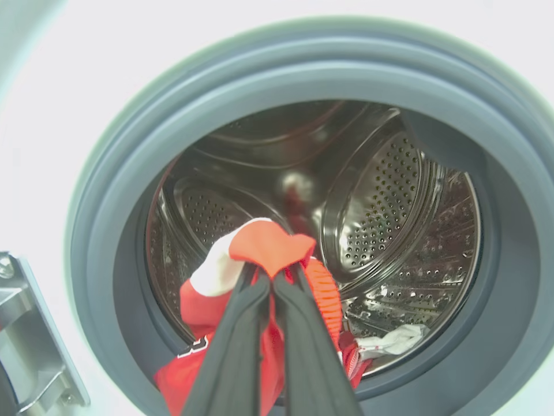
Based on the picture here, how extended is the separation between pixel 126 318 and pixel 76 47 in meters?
0.187

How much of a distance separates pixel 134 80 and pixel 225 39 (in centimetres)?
5.1

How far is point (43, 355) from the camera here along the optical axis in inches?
7.90

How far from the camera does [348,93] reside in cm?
14.5

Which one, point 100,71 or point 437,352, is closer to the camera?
point 100,71

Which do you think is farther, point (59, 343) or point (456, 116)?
point (59, 343)

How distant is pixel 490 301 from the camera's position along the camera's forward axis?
0.683 ft

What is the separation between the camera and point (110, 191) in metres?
0.162

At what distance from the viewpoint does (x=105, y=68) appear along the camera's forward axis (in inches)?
5.56

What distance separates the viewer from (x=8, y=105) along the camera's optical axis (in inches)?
5.79

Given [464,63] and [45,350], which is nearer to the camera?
[464,63]

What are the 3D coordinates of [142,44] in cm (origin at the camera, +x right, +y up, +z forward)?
(-6.6, 8.1, 13.8)

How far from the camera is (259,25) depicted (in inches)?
5.33

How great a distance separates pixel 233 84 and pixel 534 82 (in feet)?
0.495

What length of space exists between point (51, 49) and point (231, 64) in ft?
0.305

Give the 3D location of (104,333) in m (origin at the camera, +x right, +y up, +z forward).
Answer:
(-0.131, -0.096, 0.202)

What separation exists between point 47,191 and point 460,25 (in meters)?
0.240

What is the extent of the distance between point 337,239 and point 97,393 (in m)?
0.430

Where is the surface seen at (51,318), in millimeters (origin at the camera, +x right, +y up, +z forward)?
(-171, -83, 199)

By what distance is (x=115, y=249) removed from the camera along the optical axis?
186 mm

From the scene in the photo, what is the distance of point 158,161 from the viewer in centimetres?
15.8
